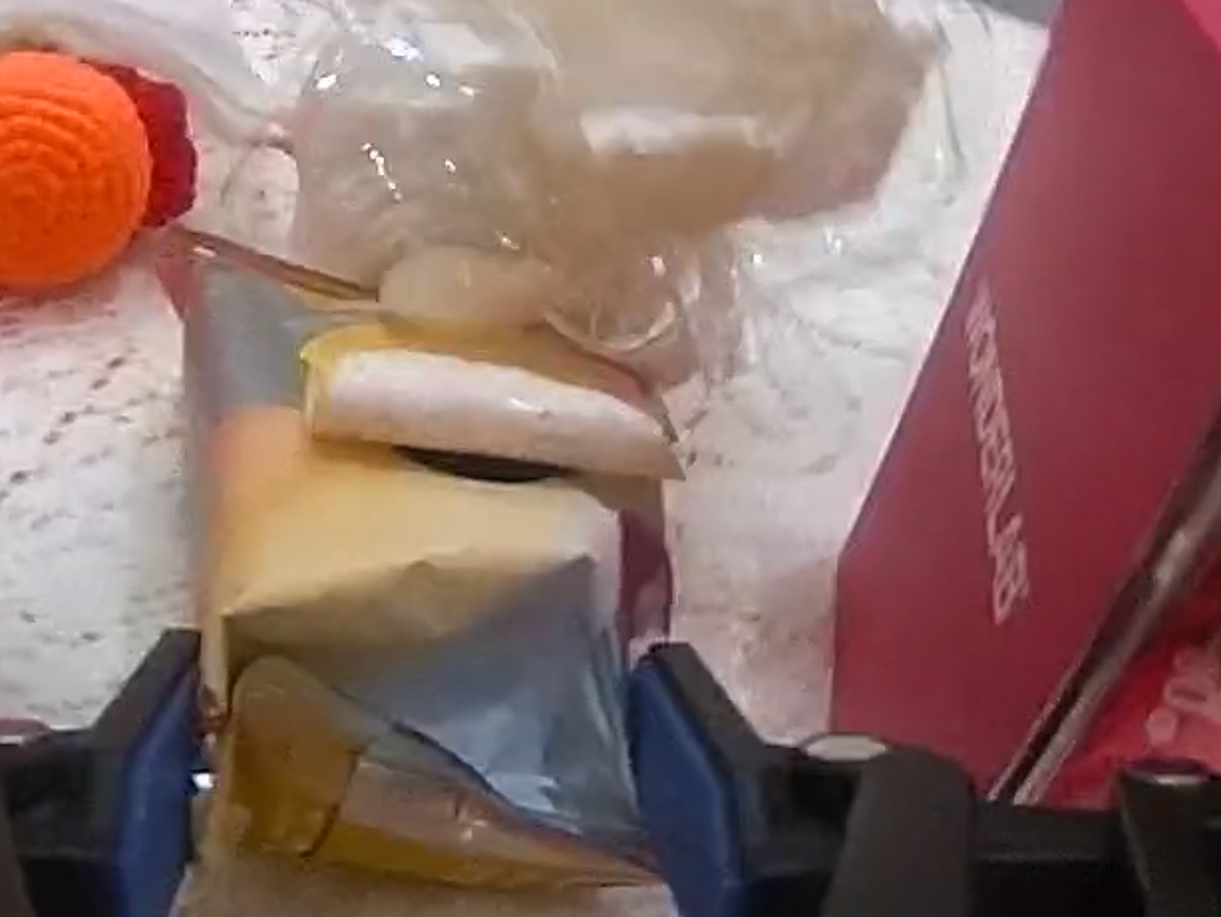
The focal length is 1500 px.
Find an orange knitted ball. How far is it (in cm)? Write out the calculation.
Position in the image: (30, 162)
Edges: (33, 52), (33, 291)
Size in pixels = 291 - 52 = 239 px
Physical size: about 4.1 cm
Distance = focal length * physical size / size in pixels = 1500 * 4.1 / 239 = 25.7 cm
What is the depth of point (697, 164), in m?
0.157
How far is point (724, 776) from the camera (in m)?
0.100
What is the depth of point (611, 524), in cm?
13.5
